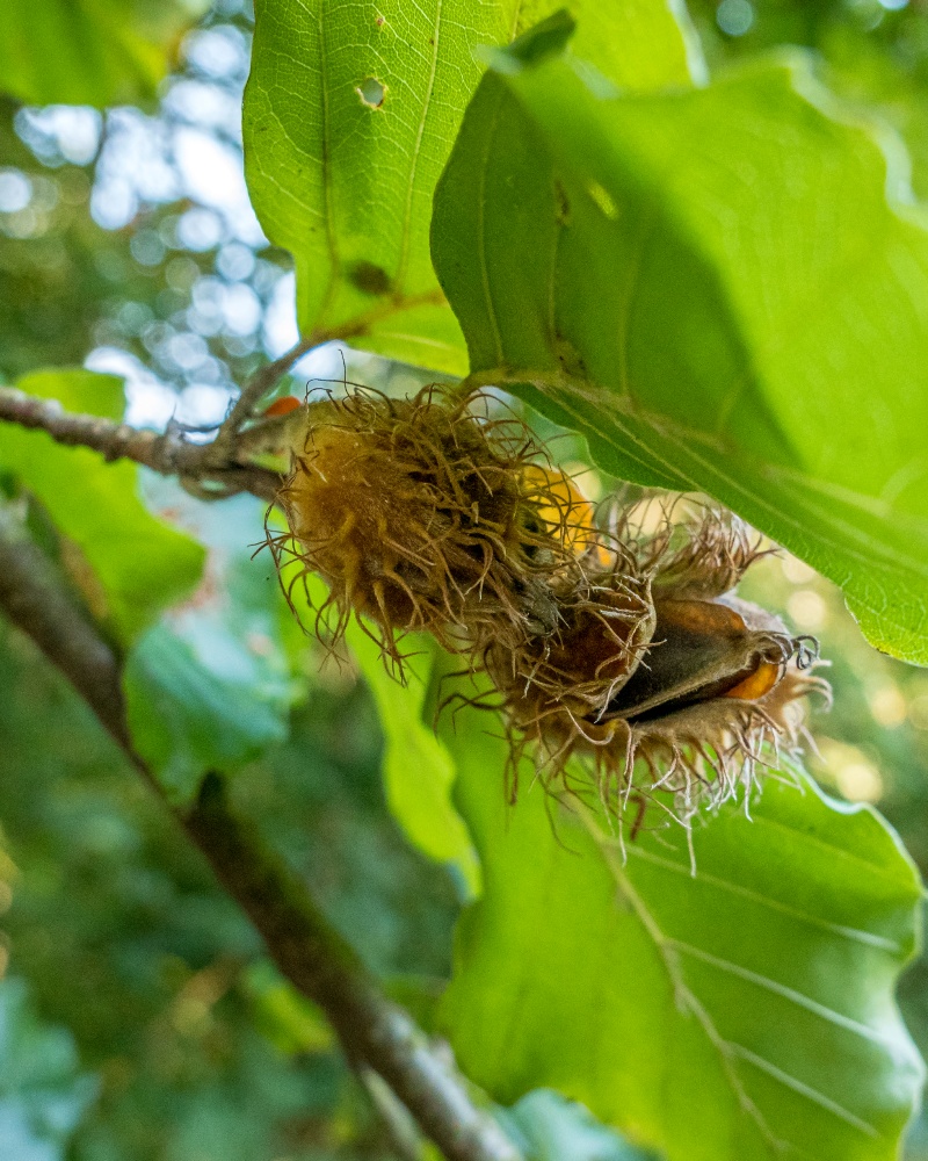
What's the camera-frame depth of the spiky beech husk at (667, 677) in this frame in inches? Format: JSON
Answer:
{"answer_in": 3.7}
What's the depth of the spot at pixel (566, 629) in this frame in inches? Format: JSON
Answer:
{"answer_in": 3.8}
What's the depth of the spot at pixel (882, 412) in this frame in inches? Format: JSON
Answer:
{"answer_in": 2.8}
